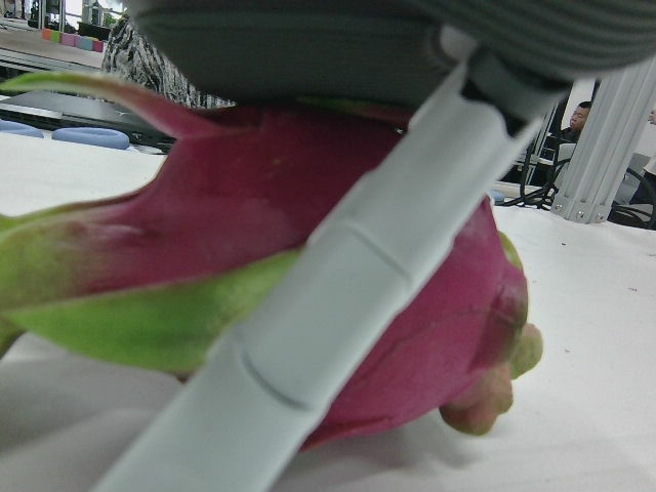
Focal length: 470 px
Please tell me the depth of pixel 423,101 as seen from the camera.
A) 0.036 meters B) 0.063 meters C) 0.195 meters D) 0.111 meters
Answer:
D
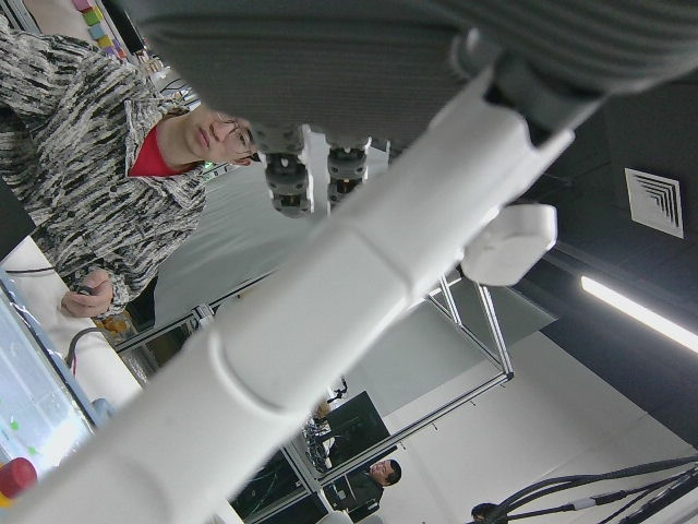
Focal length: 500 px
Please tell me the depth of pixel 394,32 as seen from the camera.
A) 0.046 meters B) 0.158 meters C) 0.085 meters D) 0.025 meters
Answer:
C
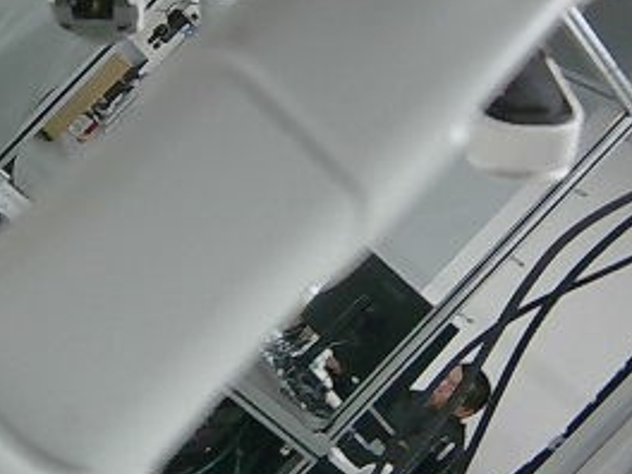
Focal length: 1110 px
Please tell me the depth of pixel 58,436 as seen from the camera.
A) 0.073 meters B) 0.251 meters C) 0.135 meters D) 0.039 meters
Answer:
A
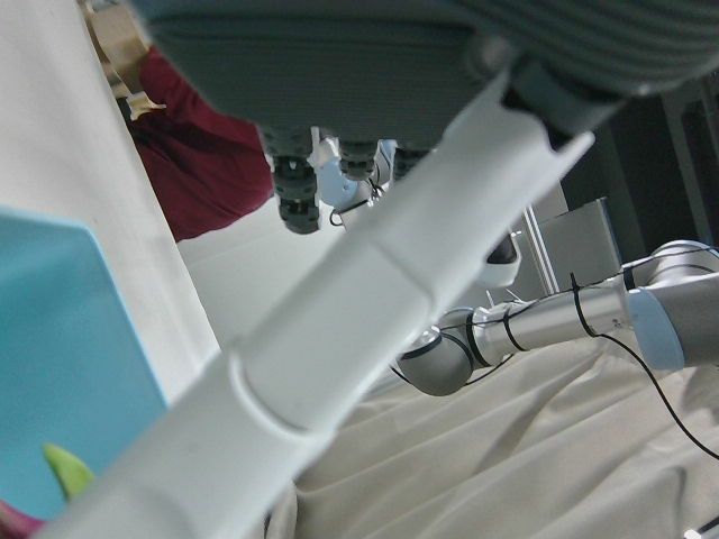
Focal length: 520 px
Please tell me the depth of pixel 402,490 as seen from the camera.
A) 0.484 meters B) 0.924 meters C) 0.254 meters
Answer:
B
